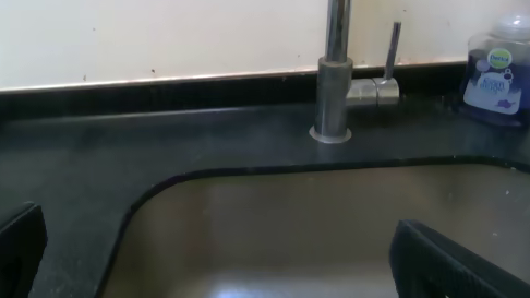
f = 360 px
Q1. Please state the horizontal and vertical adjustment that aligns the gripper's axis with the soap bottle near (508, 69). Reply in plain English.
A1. In the gripper's frame, pointing the fingers straight at the soap bottle near (508, 69) calls for a shift of 12.5 inches to the right and 3.0 inches down.

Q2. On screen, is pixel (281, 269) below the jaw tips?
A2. Yes.

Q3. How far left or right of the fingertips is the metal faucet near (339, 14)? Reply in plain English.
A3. Measured left/right from the fingertips, the metal faucet near (339, 14) sits 4.7 inches to the right.

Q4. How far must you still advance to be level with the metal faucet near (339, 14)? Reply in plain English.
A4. In the pointing direction, the distance still to close between the jaws and the metal faucet near (339, 14) is 11.7 inches.

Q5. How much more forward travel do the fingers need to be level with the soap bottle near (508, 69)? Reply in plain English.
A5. Depth-wise, along the approach, the soap bottle near (508, 69) lies in front of the fingers by 11.9 inches.

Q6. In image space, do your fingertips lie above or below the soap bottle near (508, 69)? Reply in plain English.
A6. The fingertips appear below the soap bottle near (508, 69) in the photo.

